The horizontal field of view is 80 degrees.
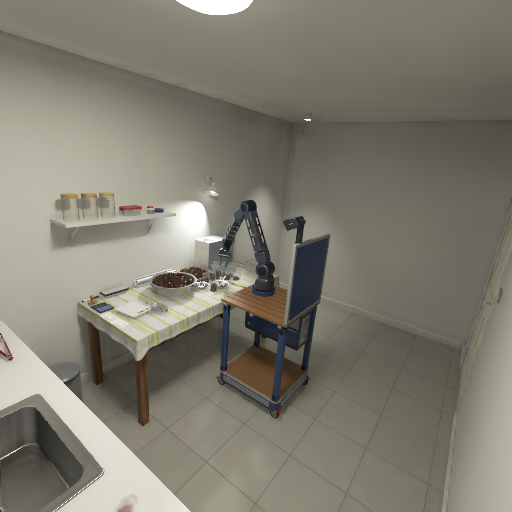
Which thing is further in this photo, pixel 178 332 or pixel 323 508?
pixel 178 332

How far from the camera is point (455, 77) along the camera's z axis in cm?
185.6

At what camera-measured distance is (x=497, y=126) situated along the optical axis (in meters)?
3.01

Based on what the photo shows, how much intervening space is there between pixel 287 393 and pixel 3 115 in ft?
8.78

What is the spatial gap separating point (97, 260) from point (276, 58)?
6.408 feet

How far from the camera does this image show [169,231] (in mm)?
2953

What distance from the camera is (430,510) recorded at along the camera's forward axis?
5.942 ft

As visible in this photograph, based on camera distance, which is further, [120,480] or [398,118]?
[398,118]

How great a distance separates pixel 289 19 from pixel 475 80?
135.9 centimetres

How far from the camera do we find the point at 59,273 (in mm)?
2225

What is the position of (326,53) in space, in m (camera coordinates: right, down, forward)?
(0.382, -1.097, 1.638)

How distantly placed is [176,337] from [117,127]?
2159mm

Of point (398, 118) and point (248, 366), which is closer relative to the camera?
point (248, 366)

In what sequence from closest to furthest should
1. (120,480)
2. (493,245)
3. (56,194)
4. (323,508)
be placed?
(120,480)
(323,508)
(56,194)
(493,245)

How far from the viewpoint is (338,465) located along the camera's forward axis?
2.04 metres

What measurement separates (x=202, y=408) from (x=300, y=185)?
10.401ft

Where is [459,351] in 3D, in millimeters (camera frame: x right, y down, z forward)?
(2369, 1112, 3520)

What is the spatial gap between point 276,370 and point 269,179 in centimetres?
266.3

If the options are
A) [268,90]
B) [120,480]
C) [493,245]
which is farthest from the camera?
[493,245]

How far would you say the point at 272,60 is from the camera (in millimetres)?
1815

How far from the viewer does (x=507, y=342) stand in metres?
1.43

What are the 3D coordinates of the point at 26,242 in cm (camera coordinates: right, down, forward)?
(-152.7, -9.0, 201.3)

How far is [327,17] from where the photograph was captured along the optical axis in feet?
4.10
